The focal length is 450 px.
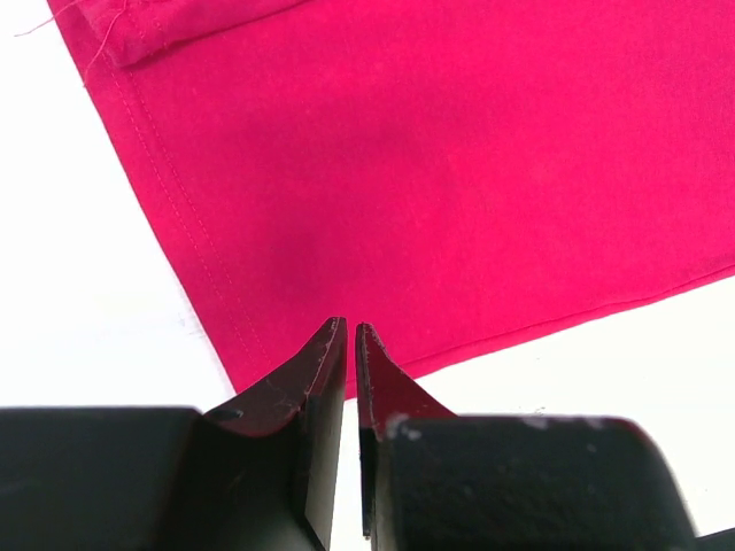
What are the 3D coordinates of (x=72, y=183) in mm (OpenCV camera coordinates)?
(-117, -39, 179)

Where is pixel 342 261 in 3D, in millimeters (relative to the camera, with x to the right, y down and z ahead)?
(-10, -9, 203)

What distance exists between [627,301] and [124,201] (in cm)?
24.1

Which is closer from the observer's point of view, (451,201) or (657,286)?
(451,201)

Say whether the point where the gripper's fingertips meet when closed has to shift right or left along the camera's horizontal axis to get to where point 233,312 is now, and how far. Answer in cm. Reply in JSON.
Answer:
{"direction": "left", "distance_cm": 5.4}

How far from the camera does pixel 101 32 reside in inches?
6.28

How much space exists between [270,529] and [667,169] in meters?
0.229

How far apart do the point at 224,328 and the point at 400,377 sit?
0.131 m

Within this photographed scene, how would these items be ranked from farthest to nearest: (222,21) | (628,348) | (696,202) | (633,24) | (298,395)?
(628,348) > (696,202) > (633,24) > (222,21) > (298,395)

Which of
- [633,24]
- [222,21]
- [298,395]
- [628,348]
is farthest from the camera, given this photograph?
[628,348]

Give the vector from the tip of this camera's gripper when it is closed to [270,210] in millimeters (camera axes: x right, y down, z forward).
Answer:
(-35, -47, 42)

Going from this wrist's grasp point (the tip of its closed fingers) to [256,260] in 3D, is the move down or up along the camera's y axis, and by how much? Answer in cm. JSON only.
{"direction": "up", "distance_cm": 2.6}

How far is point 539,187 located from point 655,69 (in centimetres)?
6.8

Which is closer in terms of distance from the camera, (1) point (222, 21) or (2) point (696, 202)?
(1) point (222, 21)

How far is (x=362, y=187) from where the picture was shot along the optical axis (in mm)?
193

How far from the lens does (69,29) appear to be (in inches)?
6.29

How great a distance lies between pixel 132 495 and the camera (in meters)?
0.030

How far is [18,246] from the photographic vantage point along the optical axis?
7.23 inches

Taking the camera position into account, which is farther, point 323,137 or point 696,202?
point 696,202

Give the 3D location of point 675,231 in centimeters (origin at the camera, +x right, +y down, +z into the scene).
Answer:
(15.3, -2.4, 22.0)

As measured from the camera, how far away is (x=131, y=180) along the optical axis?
0.180m

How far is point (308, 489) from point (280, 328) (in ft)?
0.427

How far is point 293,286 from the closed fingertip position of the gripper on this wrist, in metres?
0.062

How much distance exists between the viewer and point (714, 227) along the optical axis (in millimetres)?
222

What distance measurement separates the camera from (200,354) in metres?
0.210

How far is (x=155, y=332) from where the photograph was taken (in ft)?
0.668

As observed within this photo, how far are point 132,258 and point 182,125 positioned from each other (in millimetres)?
60
